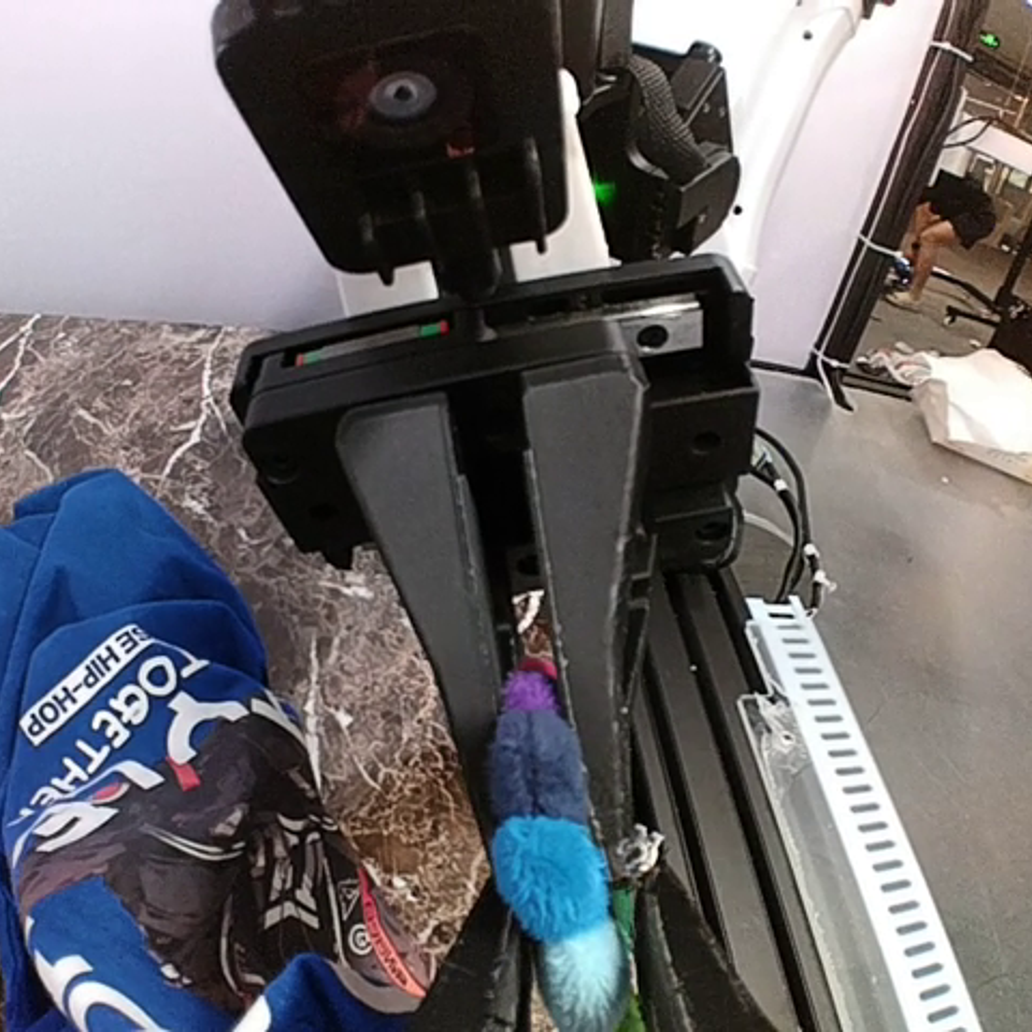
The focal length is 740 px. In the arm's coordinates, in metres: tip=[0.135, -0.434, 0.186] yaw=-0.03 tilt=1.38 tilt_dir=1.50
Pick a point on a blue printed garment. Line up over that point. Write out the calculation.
Blue printed garment: pixel (72, 656)
Where the gripper would land: (568, 902)
Gap right in the picture ≈ -0.155 m
Gap up in the picture ≈ 0.104 m
Picture right, in the arm's axes = (cos(yaw), sin(yaw)) = (cos(-0.03), sin(-0.03)) = (1.000, -0.030)
Picture up, in the arm's axes = (-sin(yaw), cos(yaw)) = (0.030, 1.000)
Move = gap right × picture right + gap up × picture up = -0.155 × (1.000, -0.030) + 0.104 × (0.030, 1.000) = (-0.152, 0.109) m
Goal = tip + move = (0.135, -0.434) + (-0.152, 0.109) = (-0.017, -0.325) m
Length of the move = √((-0.152)² + 0.109²) = 0.187 m
Lined up before moving (within 0.02 m)? 0.187 ≥ 0.02, so no
